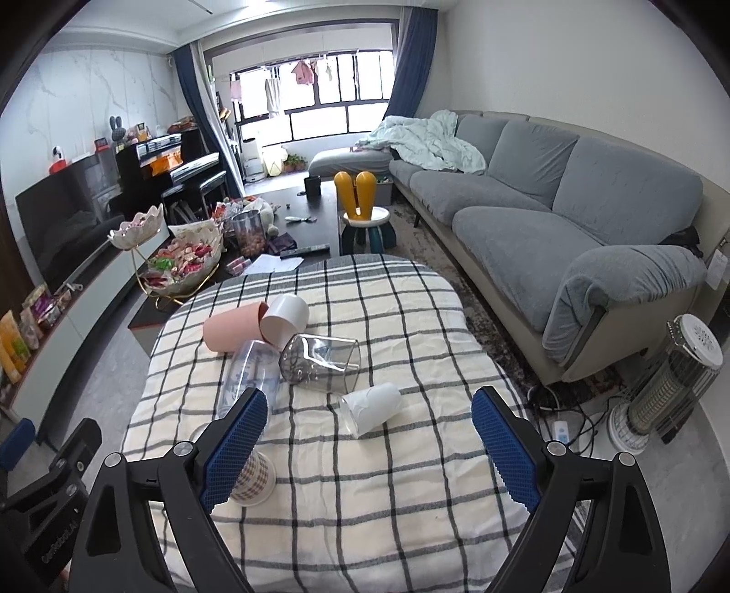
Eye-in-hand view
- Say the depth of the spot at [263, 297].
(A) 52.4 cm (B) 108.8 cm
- (A)
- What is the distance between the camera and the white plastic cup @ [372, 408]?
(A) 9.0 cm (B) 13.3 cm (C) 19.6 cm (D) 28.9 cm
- (D)
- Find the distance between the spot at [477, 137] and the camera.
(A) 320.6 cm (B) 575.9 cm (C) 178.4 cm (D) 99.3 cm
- (C)
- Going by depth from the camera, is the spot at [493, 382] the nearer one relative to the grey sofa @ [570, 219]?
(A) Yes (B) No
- (A)
